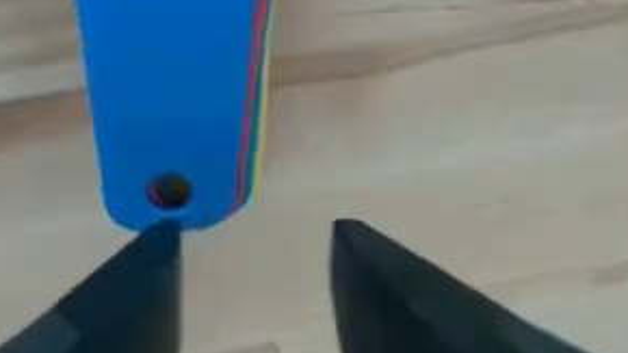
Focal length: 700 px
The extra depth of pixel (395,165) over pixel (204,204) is 74 mm.
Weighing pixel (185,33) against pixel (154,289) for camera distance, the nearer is pixel (154,289).
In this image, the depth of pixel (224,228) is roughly 226 mm.
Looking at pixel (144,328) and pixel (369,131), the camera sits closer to pixel (144,328).
